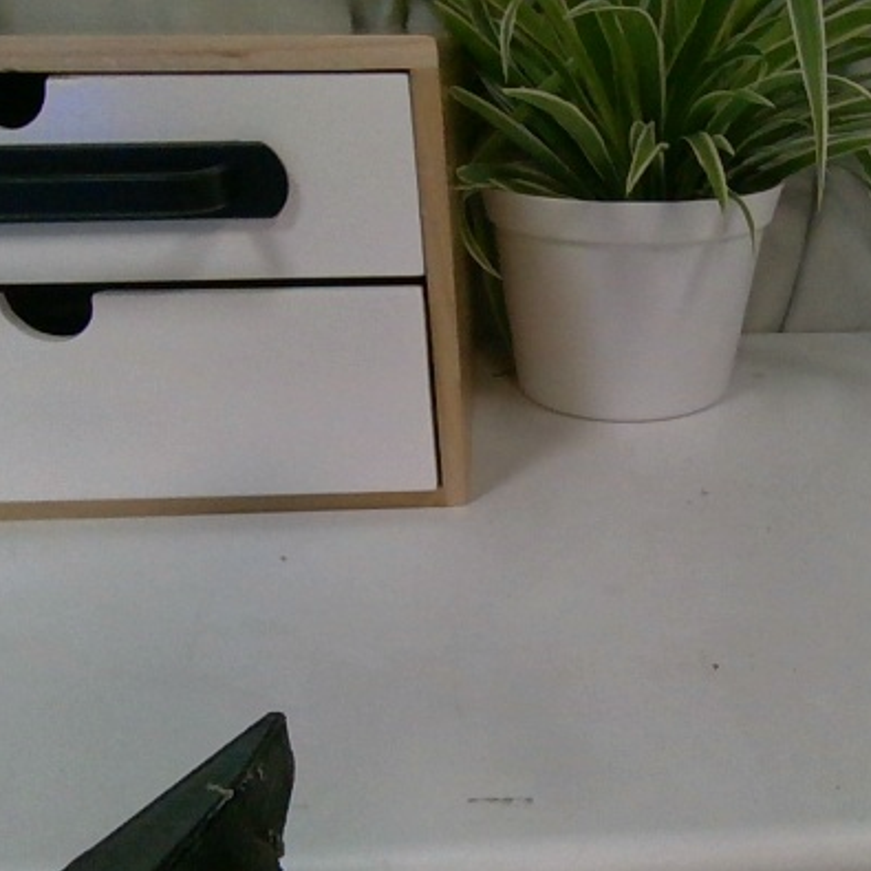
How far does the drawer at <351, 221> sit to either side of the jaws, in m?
0.096 meters to the left
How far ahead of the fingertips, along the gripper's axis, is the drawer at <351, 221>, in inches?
about 12.0 inches
